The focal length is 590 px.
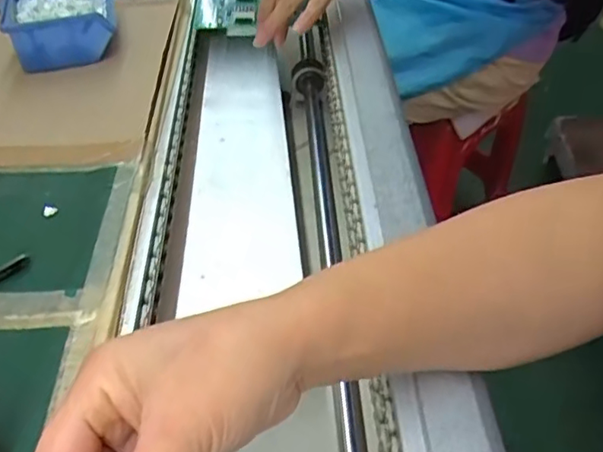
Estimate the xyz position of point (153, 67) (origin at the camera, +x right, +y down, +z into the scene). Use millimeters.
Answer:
(-132, -141, 520)

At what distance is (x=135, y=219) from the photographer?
39.1 cm

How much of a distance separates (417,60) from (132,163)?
1.872ft

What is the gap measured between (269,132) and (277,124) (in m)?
0.018

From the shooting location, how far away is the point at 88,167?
0.426 meters

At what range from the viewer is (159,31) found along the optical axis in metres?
0.571

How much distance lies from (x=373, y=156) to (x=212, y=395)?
0.267 m

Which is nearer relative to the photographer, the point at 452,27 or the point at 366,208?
the point at 366,208

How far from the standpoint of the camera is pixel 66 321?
327 mm

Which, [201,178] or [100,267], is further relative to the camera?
[201,178]

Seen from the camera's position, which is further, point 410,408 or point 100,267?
point 100,267

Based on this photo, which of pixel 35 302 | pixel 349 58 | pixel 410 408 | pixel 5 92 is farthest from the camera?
pixel 349 58

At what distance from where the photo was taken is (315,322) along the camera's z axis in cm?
24.7

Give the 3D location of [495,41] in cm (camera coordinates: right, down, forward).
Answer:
(28.4, -27.1, 87.4)

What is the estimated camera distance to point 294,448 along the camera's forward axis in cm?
39.7

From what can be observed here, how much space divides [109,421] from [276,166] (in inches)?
12.91

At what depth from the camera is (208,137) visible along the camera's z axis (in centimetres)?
56.2

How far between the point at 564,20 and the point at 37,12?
0.721m

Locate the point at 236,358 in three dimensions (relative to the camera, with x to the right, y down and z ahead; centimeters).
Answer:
(-2.5, 5.0, 22.5)

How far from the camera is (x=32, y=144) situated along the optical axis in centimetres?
44.5

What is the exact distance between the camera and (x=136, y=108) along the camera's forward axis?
469 millimetres

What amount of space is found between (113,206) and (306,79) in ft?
1.144

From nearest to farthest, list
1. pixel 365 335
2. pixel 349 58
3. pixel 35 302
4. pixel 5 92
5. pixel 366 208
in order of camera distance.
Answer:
pixel 365 335, pixel 35 302, pixel 366 208, pixel 5 92, pixel 349 58
